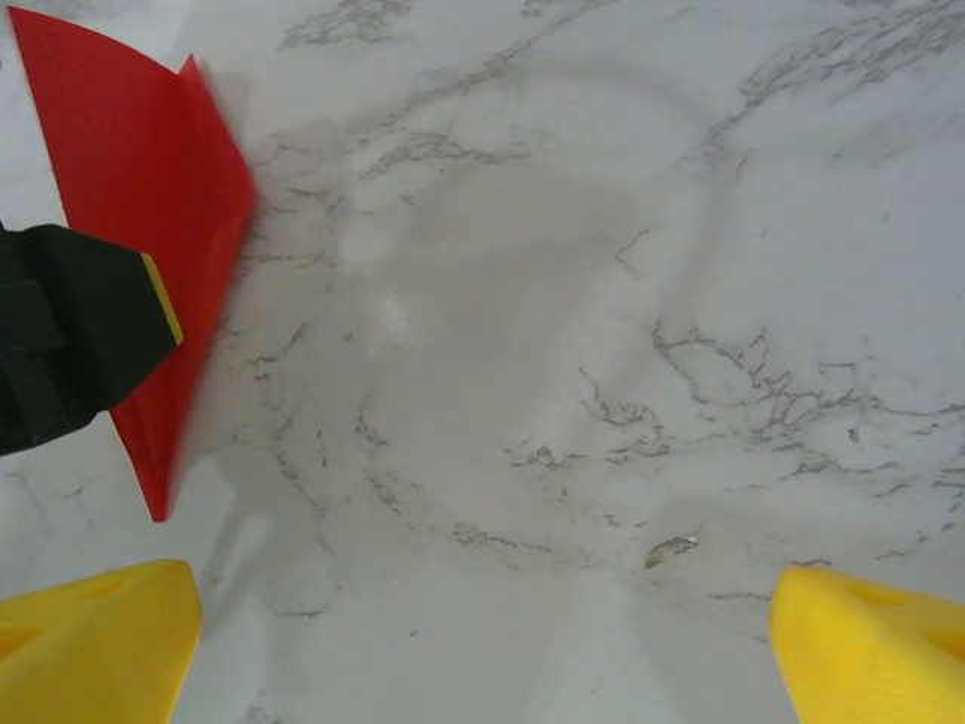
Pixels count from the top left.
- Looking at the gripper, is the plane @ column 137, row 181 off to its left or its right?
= left
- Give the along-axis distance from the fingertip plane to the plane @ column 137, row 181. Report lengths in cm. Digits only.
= 18.3
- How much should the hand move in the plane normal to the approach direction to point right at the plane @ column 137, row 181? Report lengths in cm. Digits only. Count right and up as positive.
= [-14.6, 4.0]
